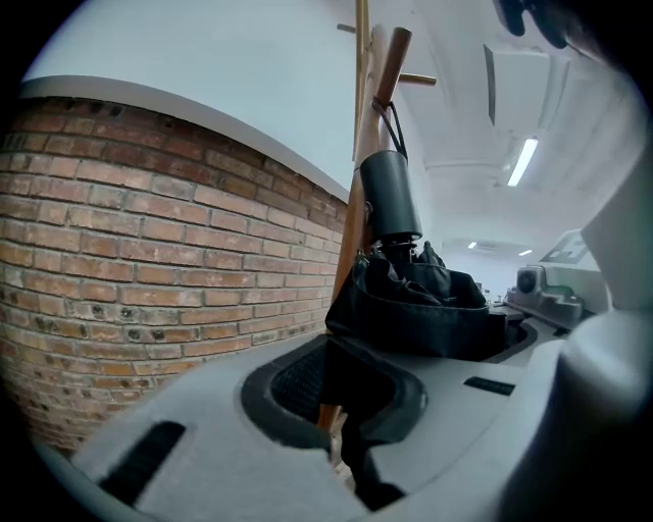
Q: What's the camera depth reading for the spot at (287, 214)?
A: 22.0 in.
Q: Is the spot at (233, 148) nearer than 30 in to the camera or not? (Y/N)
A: Y.
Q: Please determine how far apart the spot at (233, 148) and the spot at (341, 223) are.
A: 23.2 in.
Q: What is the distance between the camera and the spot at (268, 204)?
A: 19.6 in.
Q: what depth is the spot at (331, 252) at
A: 30.5 in.
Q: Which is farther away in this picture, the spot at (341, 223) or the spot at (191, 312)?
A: The spot at (341, 223).
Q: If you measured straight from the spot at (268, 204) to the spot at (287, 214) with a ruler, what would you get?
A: 3.2 in.
